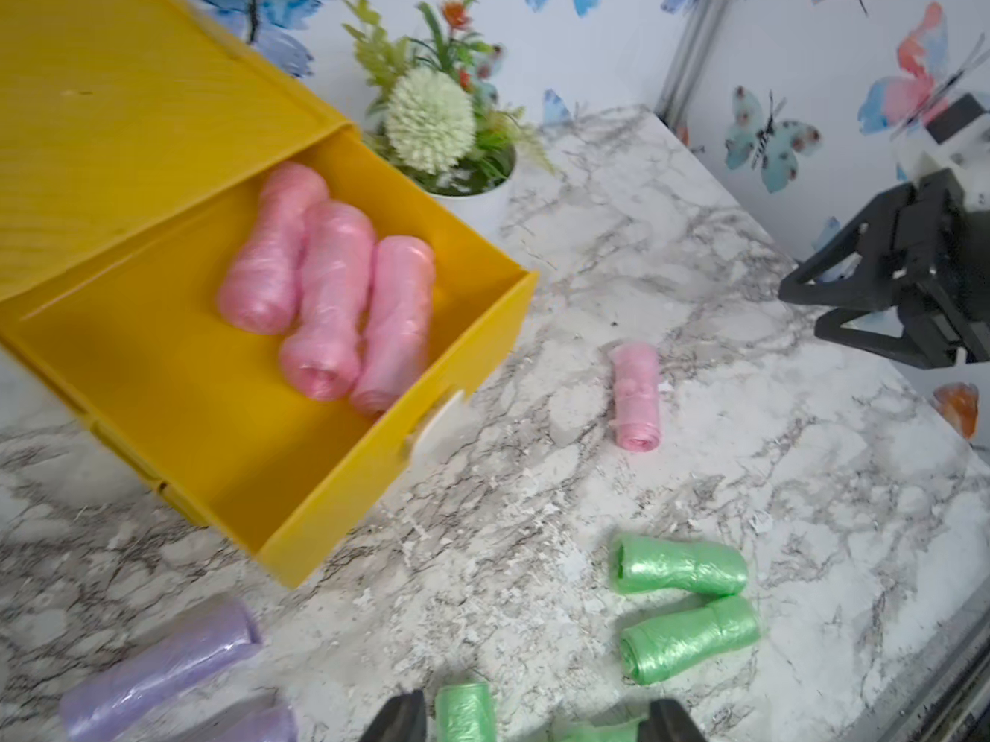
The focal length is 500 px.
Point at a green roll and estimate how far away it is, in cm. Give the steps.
Location: (670, 643)
Edges: (624, 663), (752, 609)
Apparent size = sqrt((752 - 624)^2 + (663 - 609)^2) = 139 px
True size ≈ 11.1 cm
Distance from the camera = focal length * true size / apparent size = 500 * 11.1 / 139 = 39.9 cm
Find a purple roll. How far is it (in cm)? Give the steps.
Location: (139, 683)
Edges: (144, 650), (172, 698)
Apparent size = sqrt((172 - 144)^2 + (698 - 650)^2) = 56 px
True size ≈ 3.2 cm
Distance from the camera = focal length * true size / apparent size = 500 * 3.2 / 56 = 28.6 cm
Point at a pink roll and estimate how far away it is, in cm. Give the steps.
Location: (258, 299)
Edges: (245, 330), (312, 170)
Apparent size = sqrt((312 - 245)^2 + (330 - 170)^2) = 173 px
True size ≈ 9.8 cm
Distance from the camera = focal length * true size / apparent size = 500 * 9.8 / 173 = 28.3 cm
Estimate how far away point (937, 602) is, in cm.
46.2
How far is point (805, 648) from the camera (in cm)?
41.7
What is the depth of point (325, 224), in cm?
27.7
